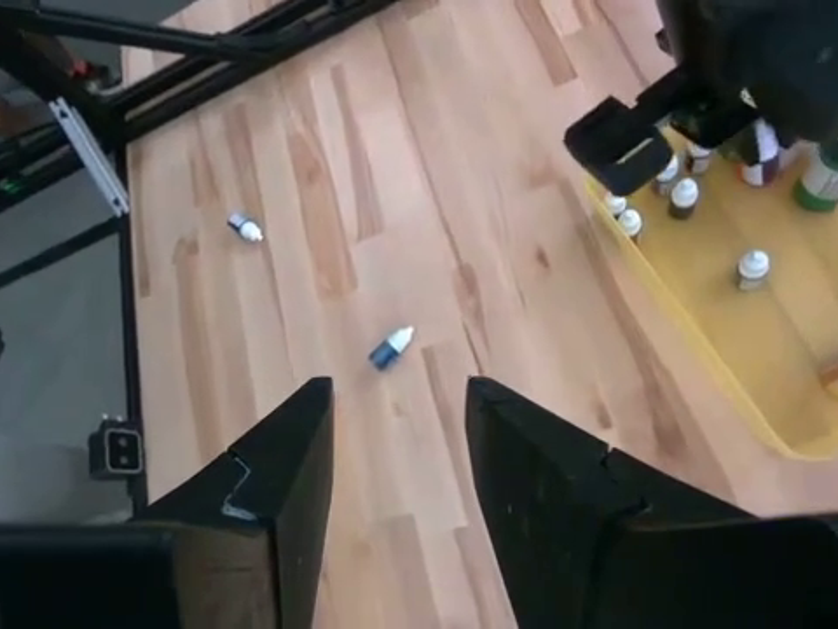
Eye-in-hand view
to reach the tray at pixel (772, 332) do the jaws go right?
yes
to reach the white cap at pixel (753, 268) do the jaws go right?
yes
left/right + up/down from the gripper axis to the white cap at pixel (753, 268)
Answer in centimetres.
right by 27.3cm, down by 5.8cm
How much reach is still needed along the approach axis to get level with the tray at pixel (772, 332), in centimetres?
about 29.1cm
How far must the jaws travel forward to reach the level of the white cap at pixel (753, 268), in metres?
about 0.292m
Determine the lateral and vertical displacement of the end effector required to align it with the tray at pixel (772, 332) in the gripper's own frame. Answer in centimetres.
right by 29.9cm, down by 10.7cm
